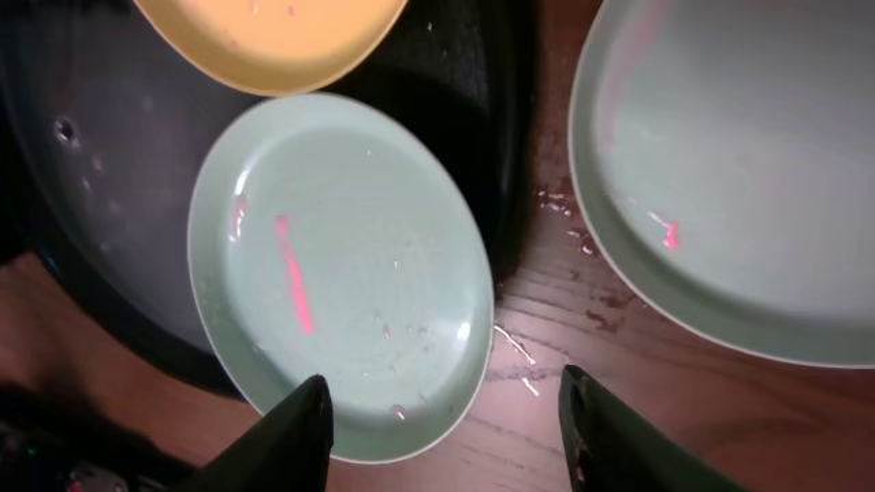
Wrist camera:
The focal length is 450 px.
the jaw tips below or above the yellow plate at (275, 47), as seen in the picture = below
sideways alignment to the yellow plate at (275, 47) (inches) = left by 3.1
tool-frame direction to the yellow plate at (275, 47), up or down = up
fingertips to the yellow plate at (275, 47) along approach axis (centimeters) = 16.2
